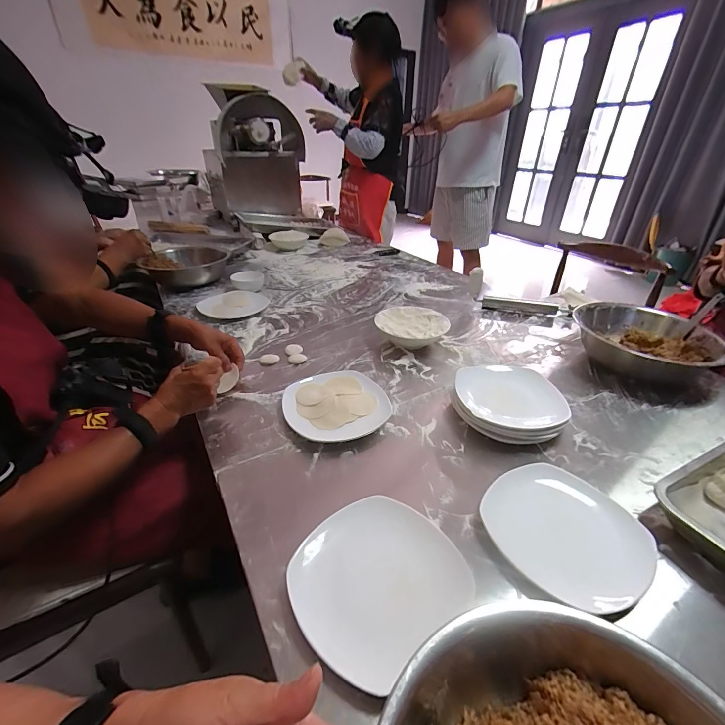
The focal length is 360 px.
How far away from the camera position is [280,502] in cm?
49.2

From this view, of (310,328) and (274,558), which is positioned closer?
(274,558)

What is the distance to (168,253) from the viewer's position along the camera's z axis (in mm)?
1221

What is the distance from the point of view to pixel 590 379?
2.462ft

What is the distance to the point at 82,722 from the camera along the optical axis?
22.1cm

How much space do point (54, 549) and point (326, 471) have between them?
0.38m

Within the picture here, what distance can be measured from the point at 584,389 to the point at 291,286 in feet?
2.87

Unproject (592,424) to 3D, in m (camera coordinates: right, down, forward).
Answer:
(0.400, 0.107, 0.630)

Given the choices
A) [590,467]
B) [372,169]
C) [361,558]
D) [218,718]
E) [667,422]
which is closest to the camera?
[218,718]

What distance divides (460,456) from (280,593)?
315 mm

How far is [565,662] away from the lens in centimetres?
31.3

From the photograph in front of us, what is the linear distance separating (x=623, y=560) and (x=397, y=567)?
0.846 ft

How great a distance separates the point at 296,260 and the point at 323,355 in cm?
74.4

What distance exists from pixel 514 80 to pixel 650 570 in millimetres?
1731

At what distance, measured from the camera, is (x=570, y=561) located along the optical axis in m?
0.42

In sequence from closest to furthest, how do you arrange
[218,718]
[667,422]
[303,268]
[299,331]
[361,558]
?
1. [218,718]
2. [361,558]
3. [667,422]
4. [299,331]
5. [303,268]

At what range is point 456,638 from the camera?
1.008ft

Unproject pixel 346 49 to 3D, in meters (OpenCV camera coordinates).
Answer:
(-0.071, -1.421, 1.644)

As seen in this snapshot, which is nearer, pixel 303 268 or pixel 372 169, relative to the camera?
pixel 303 268

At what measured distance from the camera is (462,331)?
0.91 metres

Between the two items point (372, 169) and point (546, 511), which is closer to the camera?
point (546, 511)

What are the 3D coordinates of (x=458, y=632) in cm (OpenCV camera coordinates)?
(8.1, 22.8, 30.6)

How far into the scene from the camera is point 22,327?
0.48m
